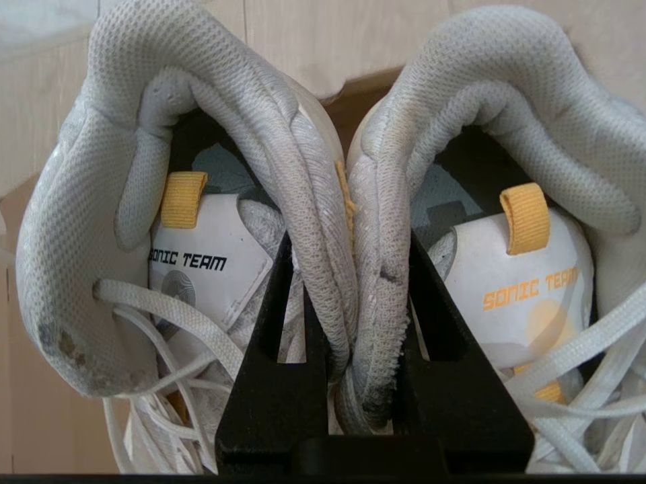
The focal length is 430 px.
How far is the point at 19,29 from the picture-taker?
0.563 m

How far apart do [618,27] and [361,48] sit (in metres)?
0.228

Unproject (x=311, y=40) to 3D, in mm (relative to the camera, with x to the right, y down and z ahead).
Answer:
(-13, -213, 456)

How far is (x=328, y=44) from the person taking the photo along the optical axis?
1.476 ft

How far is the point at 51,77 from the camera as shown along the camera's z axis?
53.9 centimetres

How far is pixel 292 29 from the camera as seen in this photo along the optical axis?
463 mm

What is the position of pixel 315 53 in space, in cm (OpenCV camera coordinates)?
(-0.8, -19.8, 45.3)

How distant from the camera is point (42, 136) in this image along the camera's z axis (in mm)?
532

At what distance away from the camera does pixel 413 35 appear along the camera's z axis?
425 millimetres

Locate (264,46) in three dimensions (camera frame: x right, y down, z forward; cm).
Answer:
(-6.4, -21.3, 46.9)

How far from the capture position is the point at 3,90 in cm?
55.8

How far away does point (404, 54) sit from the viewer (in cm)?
42.7

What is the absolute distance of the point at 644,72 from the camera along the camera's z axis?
14.62 inches
